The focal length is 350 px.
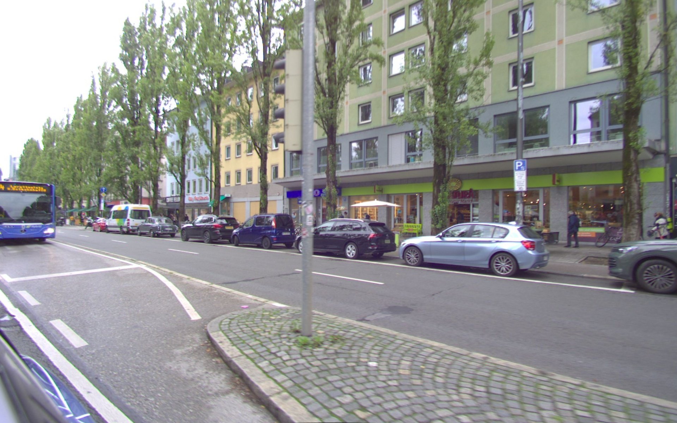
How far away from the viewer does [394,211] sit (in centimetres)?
2483

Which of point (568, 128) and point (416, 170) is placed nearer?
point (568, 128)

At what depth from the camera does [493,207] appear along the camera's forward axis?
65.8 feet

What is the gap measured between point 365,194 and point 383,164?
8.55 feet

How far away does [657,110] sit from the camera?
15282 mm

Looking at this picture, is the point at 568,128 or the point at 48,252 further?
the point at 568,128

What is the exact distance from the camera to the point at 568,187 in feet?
57.7

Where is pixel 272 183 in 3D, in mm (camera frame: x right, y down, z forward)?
(-5949, -2550, 34567)

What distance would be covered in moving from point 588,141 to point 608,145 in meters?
2.62

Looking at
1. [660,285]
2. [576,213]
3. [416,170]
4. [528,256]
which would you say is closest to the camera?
[660,285]

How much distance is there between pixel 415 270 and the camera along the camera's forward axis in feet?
34.0

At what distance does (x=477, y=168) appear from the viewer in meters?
19.7

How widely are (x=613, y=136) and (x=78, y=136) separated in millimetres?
74791

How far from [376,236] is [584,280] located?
6.01 metres

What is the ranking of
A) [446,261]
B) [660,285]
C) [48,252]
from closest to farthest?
[660,285], [446,261], [48,252]

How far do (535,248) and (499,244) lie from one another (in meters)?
0.84

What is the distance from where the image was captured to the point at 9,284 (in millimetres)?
7572

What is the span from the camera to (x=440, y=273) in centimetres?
997

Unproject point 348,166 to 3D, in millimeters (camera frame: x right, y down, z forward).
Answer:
(1189, -3312, 27580)

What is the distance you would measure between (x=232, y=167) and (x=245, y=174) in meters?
2.86

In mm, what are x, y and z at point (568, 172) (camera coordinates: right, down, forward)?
(11721, -1846, 17488)

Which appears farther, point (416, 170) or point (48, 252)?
point (416, 170)

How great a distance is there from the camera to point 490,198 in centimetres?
2008
